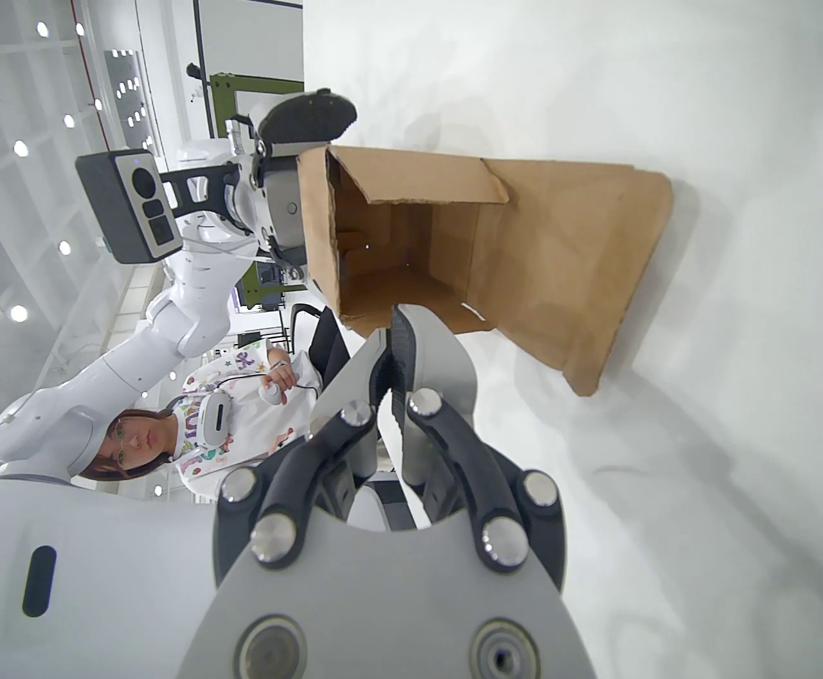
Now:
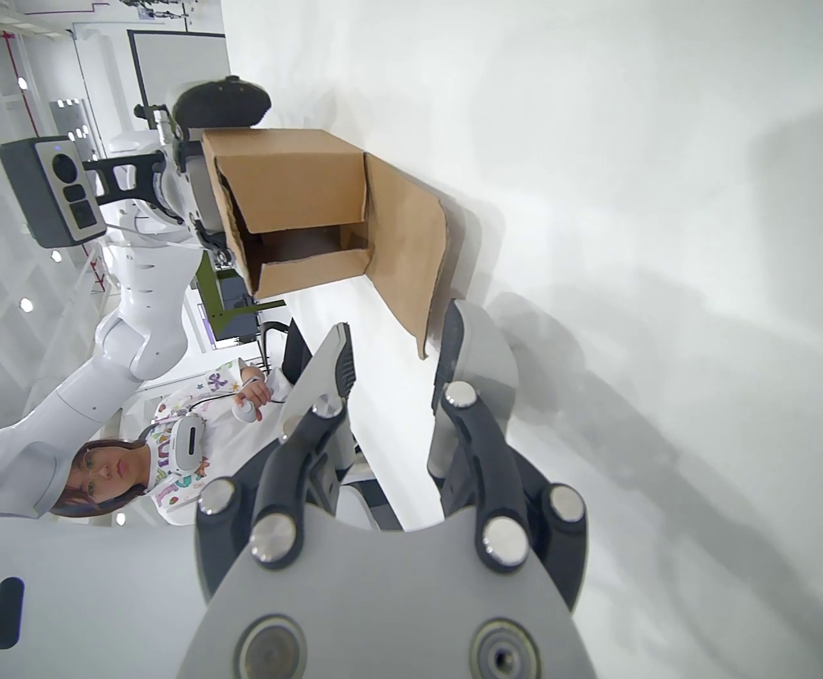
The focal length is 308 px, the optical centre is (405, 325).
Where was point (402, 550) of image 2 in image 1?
on the gripper
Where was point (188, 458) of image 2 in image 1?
[214, 434]
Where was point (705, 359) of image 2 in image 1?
out of view
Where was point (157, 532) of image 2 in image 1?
[187, 516]
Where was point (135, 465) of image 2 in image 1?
[164, 435]
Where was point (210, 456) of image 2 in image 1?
[235, 433]
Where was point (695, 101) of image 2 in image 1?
out of view
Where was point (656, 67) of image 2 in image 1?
out of view
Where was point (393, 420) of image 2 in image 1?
hidden
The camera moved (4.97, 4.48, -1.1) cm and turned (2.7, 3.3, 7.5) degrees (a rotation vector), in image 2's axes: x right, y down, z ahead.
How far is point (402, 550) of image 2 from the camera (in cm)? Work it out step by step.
In image 1: it moves with the camera, so can't triangulate
Estimated depth ≈ 5.7 cm
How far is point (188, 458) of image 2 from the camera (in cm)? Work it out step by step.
In image 1: (214, 434)
Lens distortion: too large to triangulate
Estimated depth ≈ 78.5 cm
